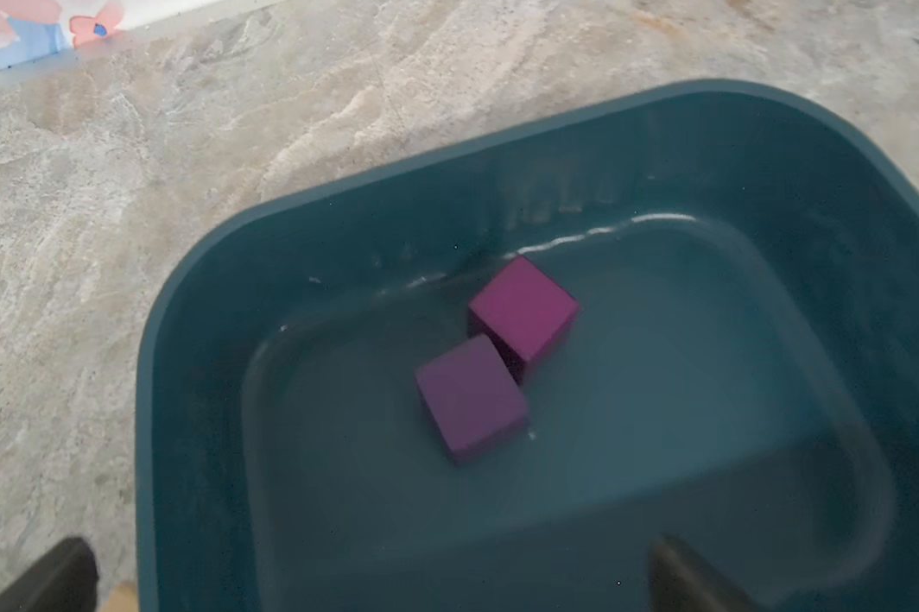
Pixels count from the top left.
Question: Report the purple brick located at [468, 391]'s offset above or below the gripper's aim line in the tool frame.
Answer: Down by 1.9 inches.

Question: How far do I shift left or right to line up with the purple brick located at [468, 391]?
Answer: Right by 1.3 inches.

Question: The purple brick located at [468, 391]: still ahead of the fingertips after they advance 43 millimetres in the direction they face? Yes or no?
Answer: Yes.

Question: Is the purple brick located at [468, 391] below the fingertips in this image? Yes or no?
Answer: No.

